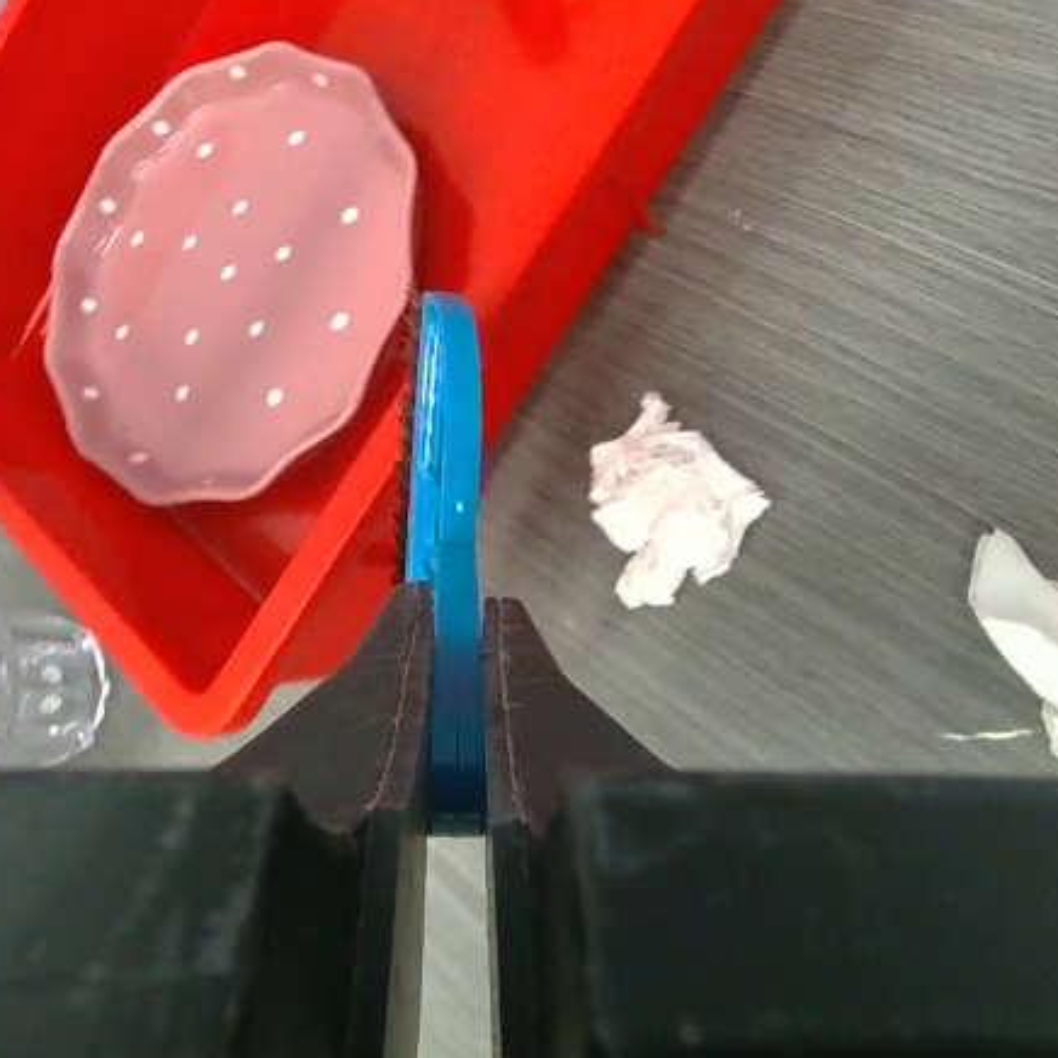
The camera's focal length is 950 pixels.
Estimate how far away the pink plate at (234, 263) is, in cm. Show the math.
Physical span ≈ 19.2 cm
Edge pixels: (131, 493), (329, 61)
Span in pixels = √((329 − 131)² + (493 − 61)²) = 475 px
Distance from the camera = focal length × physical span / span in pixels = 950 × 19.2 / 475 = 38.4 cm
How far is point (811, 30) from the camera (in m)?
0.315
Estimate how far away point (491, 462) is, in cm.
34.6
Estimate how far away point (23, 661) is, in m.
0.392
